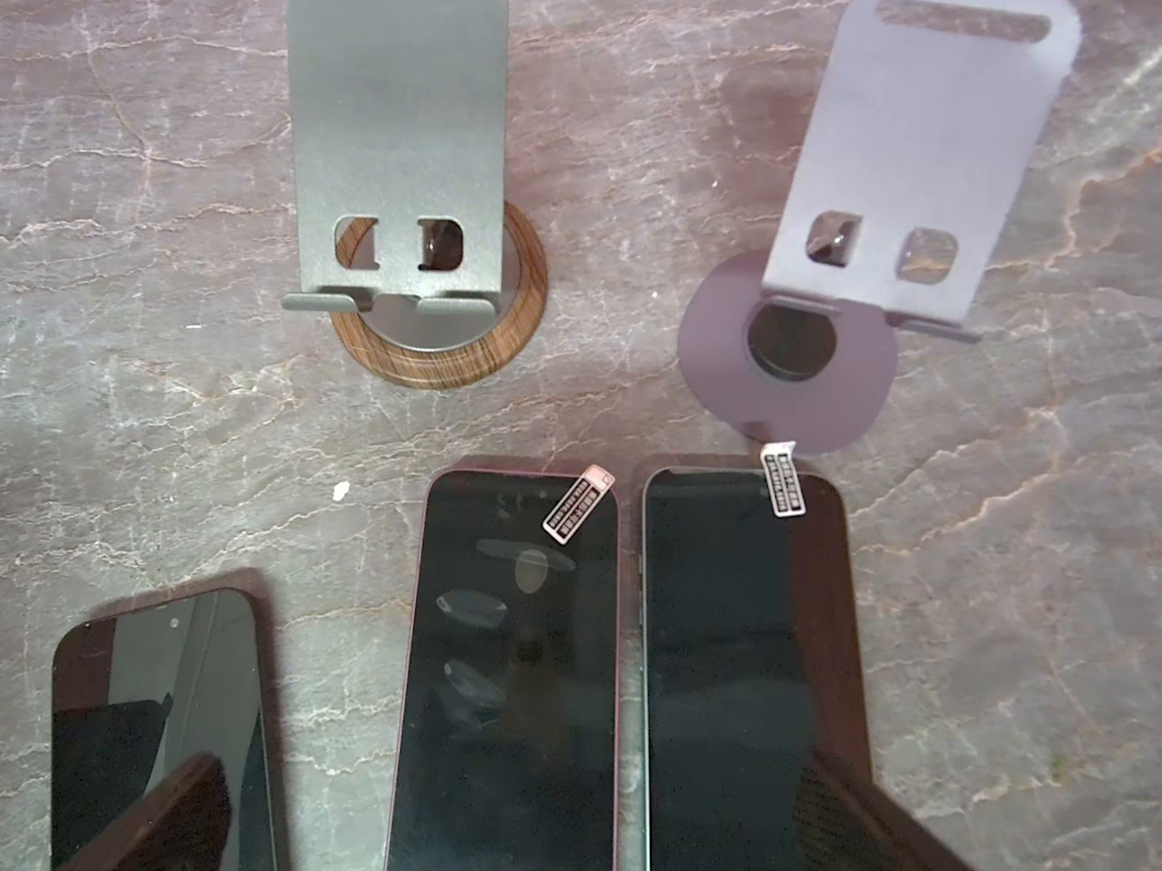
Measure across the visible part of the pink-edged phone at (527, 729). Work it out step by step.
Real size ≈ 6.8 cm
Opposite edges: (402, 719), (613, 737)
Size in the image = sqrt((613 - 402)^2 + (737 - 719)^2) = 212 px
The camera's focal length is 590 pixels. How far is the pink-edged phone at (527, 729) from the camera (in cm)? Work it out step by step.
Depth = focal length * real size / size in the image = 590 * 6.8 / 212 = 18.9 cm
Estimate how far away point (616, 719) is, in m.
0.191
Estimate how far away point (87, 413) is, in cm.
24.3
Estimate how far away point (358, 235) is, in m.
0.195
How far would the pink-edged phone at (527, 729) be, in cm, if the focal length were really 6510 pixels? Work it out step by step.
Depth = focal length * real size / size in the image = 6510 * 6.8 / 212 = 208.8 cm
